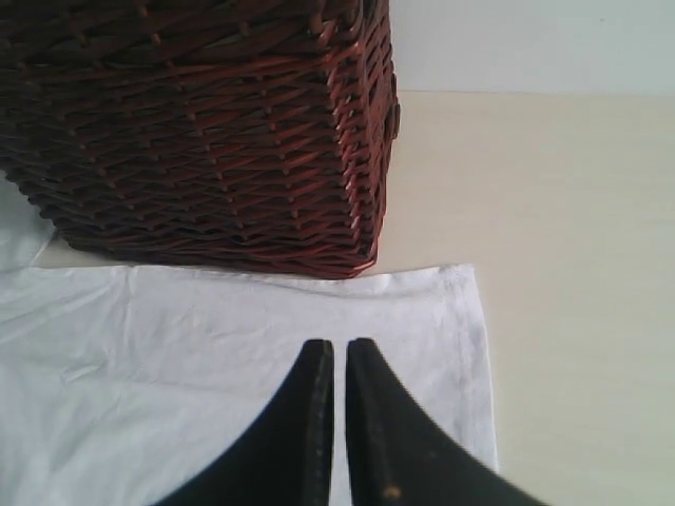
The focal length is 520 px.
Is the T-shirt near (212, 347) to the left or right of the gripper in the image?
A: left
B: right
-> A
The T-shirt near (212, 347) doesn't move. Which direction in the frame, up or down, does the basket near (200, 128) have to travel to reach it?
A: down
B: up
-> A
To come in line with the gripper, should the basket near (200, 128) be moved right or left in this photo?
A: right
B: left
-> A
